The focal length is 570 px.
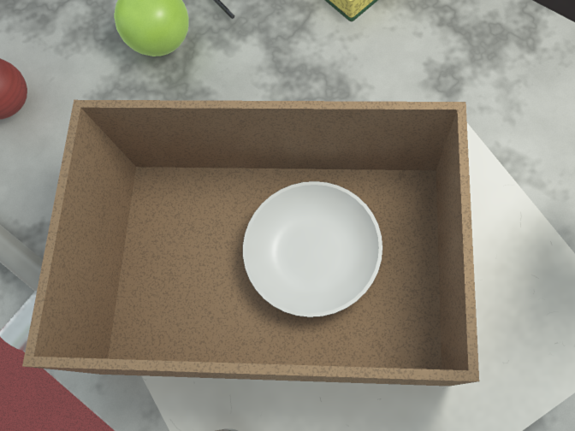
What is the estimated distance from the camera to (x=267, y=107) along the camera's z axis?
43.1 centimetres

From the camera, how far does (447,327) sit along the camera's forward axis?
0.443 metres

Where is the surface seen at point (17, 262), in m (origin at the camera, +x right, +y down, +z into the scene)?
(-0.237, 0.041, 0.518)

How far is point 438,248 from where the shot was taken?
1.634ft

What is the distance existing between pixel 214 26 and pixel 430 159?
27.4 cm

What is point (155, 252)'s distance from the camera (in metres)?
0.529

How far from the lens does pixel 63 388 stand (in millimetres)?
1340

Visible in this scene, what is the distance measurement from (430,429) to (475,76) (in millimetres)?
335

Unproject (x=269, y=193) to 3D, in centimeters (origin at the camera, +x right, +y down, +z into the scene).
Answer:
(-1.7, -2.1, 53.5)

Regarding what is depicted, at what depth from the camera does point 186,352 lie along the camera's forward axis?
1.631 feet

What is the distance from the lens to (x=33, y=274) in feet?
1.681

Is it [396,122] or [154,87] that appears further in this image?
[154,87]

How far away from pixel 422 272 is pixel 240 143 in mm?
196

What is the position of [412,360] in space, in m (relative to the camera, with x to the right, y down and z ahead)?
(0.106, 0.122, 0.473)

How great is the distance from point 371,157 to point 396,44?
5.77 inches

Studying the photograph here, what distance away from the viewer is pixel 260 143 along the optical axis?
1.607 feet

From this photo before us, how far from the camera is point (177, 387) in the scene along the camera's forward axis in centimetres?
49.2

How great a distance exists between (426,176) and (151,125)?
24.8 centimetres

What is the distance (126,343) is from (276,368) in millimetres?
191
